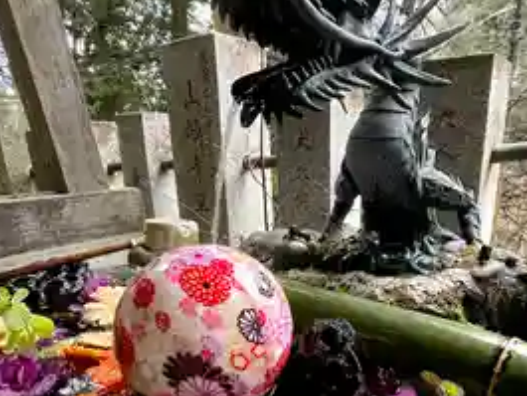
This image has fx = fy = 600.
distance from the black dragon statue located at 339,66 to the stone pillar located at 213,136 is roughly 70.2 cm
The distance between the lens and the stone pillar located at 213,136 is 133.9 cm.
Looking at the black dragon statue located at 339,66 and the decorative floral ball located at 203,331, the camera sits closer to the decorative floral ball.
